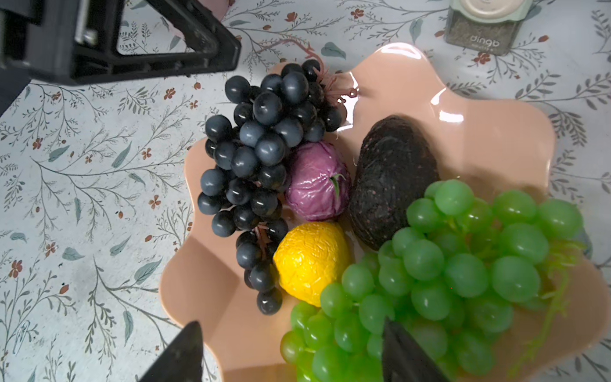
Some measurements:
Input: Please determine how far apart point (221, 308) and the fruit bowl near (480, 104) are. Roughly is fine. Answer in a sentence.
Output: As the crow flies, point (221, 308) to the fruit bowl near (480, 104) is 215 millimetres.
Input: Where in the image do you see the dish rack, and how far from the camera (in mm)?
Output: This image doesn't seem to have a dish rack in it.
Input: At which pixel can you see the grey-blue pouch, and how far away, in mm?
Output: I can't spot any grey-blue pouch.
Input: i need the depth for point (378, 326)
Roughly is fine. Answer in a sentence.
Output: In this image, the depth of point (378, 326) is roughly 156 millimetres.
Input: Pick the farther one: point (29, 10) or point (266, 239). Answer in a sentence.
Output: Of the pair point (29, 10) and point (266, 239), the one farther out is point (266, 239).
